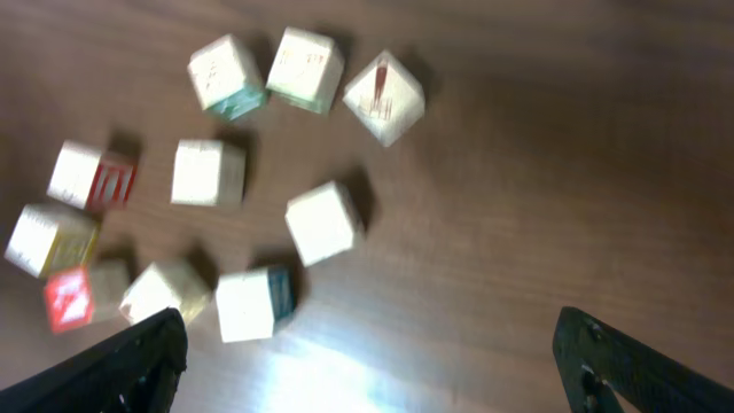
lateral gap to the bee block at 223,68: Left: 0.081m.
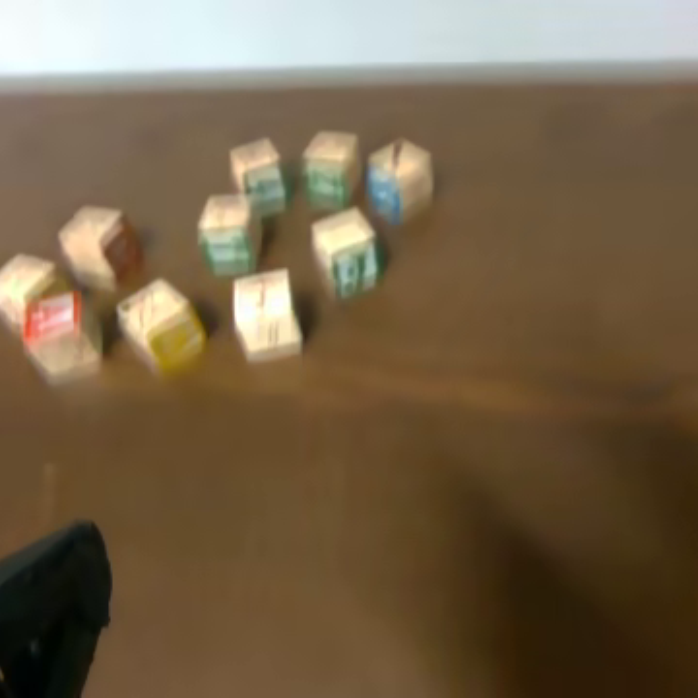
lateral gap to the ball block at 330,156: Left: 0.053m.
